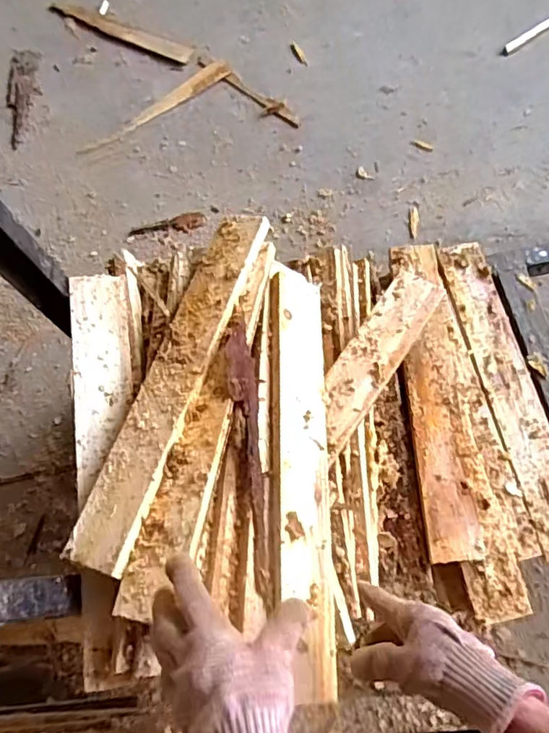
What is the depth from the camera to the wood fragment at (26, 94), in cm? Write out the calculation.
Edges: (25, 50), (15, 150)
Physical span parallel to the image plane ≈ 26.2 cm
Apparent span = √((25 - 15)² + (150 - 50)²) = 100 px
Focal length ≈ 540 px
Depth = focal length · physical span / apparent span = 540 · 26.2 / 100 = 141.5 cm
